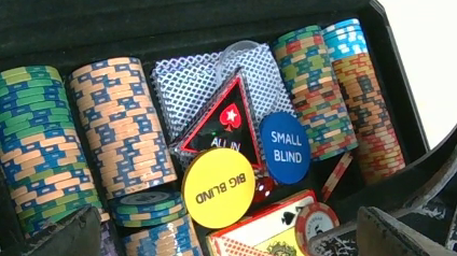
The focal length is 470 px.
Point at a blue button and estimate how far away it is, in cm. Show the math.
Location: (285, 140)
Opposite edges: (279, 112), (293, 183)
Apparent size = √((293 − 279)² + (183 − 112)²) = 72 px
Actual size ≈ 4.9 cm
Distance = focal length × actual size / apparent size = 470 × 4.9 / 72 = 32.0 cm
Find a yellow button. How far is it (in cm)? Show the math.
Location: (218, 183)
Opposite edges: (200, 224), (236, 152)
Apparent size = √((236 − 200)² + (224 − 152)²) = 80 px
Actual size ≈ 4.7 cm
Distance = focal length × actual size / apparent size = 470 × 4.7 / 80 = 27.6 cm
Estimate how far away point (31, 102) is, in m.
0.21
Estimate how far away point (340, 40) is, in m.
0.34
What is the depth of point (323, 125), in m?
0.32
